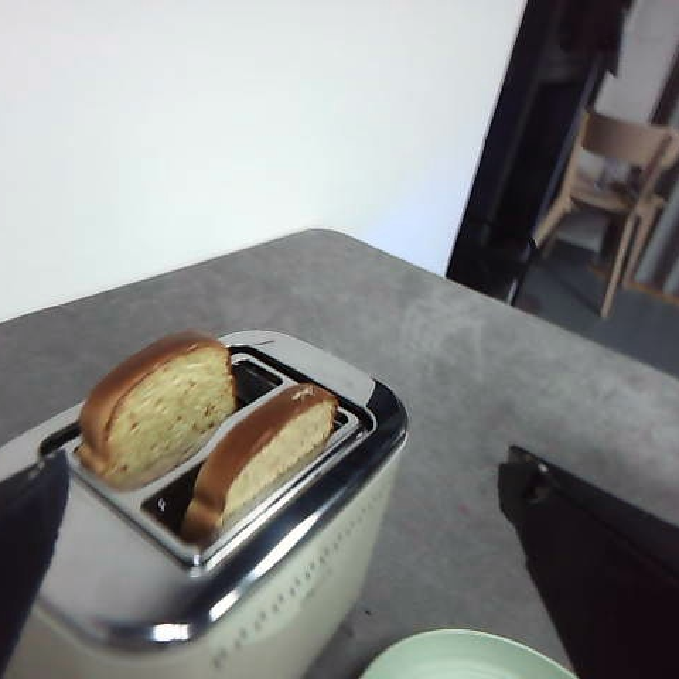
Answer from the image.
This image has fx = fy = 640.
- In the camera's view, would moving the gripper a little to the left bring it sideways nearer to the toaster?
= yes
- If you stood where the camera is, facing the same way, which way, left or right, would you turn your head to look straight at the toaster?
= left
- Which vertical rule-of-thirds line is the plate at pixel (442, 654) farther from: right or left?
= left
- Looking at a transparency of this image from its reverse side, is the plate at pixel (442, 654) to the left or right?
= left
